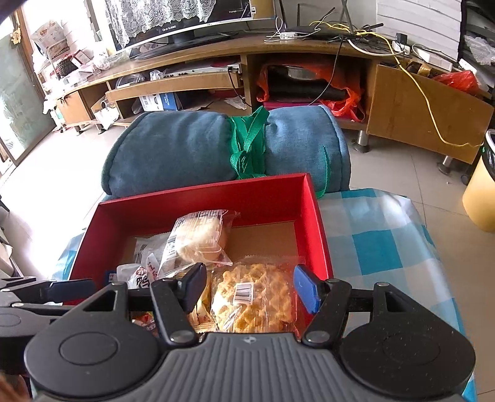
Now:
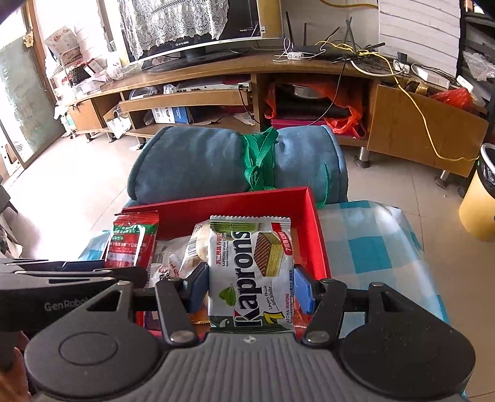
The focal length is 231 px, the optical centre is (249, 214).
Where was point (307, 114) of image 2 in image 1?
[302, 96]
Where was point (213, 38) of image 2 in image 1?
[201, 20]
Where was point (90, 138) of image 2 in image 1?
[80, 131]
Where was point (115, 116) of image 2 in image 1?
[103, 106]
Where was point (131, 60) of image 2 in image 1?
[117, 49]
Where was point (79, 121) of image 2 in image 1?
[67, 115]
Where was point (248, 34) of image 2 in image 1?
[238, 16]
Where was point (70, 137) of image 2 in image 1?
[60, 131]
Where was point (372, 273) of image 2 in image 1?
[380, 273]
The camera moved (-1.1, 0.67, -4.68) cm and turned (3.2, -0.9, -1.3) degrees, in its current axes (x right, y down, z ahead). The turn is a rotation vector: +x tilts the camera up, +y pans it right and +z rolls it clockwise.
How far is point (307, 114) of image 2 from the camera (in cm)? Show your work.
In image 1: (302, 96)
Lens distortion: too large to triangulate
Depth by eye ~ 75.2 cm
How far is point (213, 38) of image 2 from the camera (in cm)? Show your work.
In image 1: (201, 20)
Lens distortion: too large to triangulate
Depth by eye ~ 75.1 cm
